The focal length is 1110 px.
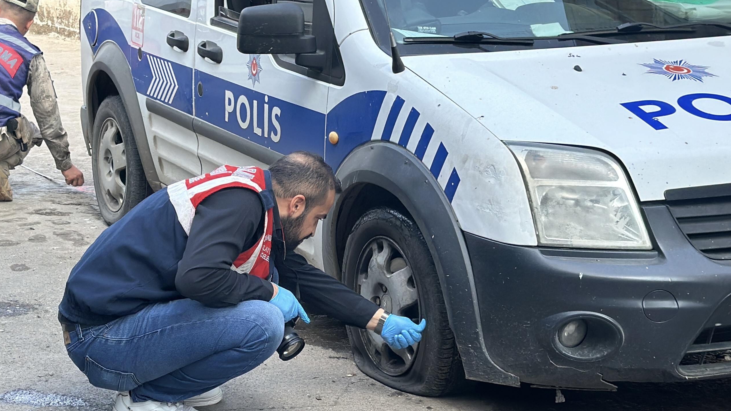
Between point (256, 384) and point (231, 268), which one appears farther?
point (256, 384)

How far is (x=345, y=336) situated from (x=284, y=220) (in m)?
1.26

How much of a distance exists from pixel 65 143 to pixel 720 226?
4.31 metres

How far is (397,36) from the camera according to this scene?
3.77m

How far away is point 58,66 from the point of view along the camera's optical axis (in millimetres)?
12588

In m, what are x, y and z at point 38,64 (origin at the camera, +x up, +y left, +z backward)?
(0.82, 1.91, -6.45)

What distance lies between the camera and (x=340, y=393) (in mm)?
3771

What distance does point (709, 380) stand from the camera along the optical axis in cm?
387

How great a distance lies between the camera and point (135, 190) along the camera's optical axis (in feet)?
19.2

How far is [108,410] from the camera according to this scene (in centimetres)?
358

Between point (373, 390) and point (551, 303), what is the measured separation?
2.86ft

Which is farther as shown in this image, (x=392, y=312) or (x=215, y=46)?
(x=215, y=46)

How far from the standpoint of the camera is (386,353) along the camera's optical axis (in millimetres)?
3843

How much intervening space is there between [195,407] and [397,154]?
41.6 inches

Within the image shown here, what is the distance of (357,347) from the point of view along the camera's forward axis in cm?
399

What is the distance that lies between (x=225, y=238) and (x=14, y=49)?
150 inches

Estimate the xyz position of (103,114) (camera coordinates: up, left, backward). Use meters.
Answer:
(0.50, 1.44, -6.09)

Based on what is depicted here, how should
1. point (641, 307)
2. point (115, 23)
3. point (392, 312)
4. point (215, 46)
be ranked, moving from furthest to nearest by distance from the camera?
1. point (115, 23)
2. point (215, 46)
3. point (392, 312)
4. point (641, 307)

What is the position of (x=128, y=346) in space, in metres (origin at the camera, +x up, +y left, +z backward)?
(-0.41, 0.69, -3.22)

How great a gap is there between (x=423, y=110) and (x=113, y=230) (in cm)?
102

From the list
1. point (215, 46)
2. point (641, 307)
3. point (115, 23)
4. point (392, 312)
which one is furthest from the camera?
point (115, 23)

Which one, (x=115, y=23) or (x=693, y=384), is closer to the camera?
(x=693, y=384)

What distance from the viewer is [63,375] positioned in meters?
3.90
